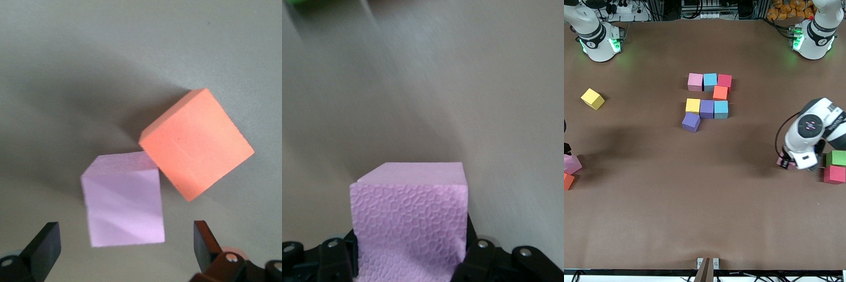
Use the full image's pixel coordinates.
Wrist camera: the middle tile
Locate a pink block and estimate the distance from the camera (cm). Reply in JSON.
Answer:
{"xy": [409, 221], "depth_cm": 11.4}

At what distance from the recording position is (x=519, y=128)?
0.184 metres

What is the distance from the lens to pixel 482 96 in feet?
0.606

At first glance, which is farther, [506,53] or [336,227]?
[336,227]

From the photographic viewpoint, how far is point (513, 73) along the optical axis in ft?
0.594

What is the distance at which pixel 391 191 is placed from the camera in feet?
0.374

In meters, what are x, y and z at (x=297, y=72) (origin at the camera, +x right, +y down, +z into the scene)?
(-0.108, -0.059, 0.200)

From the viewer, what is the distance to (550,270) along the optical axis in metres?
0.091

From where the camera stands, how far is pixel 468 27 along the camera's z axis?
182mm

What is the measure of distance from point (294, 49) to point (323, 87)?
0.137 feet

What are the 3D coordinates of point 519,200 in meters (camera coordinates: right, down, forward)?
(0.081, 0.050, 0.188)

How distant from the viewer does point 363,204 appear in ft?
0.384

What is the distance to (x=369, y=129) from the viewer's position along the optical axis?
0.196m

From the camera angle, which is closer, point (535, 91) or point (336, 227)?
point (535, 91)

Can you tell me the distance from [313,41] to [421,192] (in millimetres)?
166

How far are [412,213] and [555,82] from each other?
154 mm

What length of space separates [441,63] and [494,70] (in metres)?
0.043
